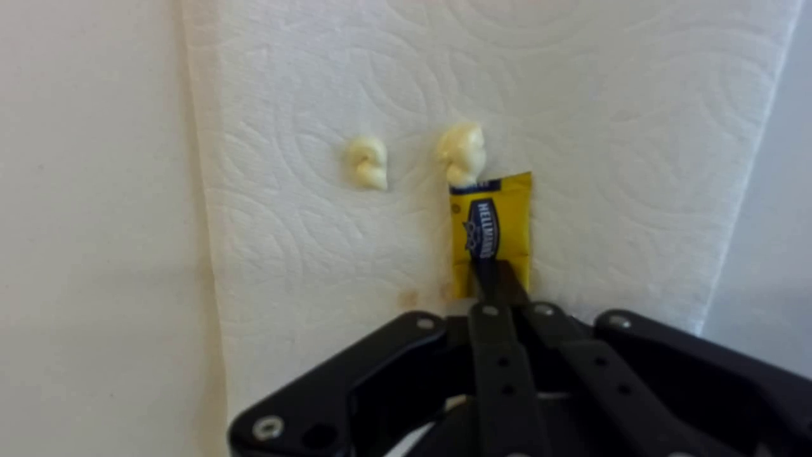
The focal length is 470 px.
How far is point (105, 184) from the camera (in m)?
0.171
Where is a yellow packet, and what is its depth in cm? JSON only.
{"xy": [491, 204], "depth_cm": 16.1}
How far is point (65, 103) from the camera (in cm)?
16.2
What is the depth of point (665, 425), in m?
0.076
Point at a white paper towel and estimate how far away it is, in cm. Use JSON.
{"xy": [613, 89], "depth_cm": 14.2}
